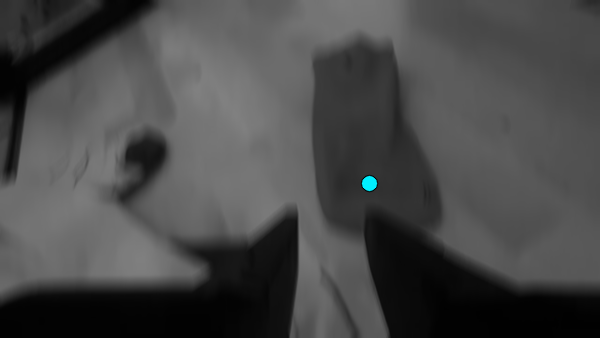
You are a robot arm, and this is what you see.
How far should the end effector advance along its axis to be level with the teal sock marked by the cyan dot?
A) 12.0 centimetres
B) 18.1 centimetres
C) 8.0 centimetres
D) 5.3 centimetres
C) 8.0 centimetres
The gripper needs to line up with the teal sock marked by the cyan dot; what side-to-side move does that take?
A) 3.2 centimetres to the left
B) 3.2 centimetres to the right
B) 3.2 centimetres to the right
